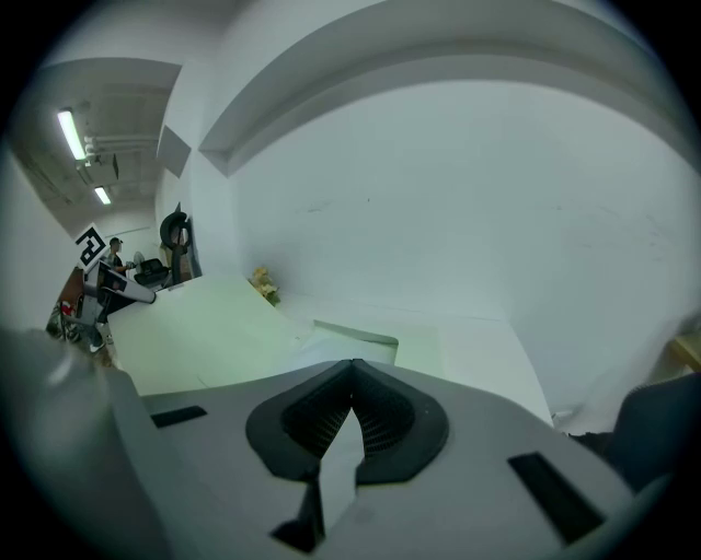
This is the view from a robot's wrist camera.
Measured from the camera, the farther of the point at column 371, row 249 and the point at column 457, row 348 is the point at column 371, row 249.
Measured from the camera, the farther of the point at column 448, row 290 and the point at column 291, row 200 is the point at column 291, row 200.
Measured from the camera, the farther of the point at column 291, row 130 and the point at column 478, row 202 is the point at column 291, row 130.
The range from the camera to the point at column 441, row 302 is 36 cm.
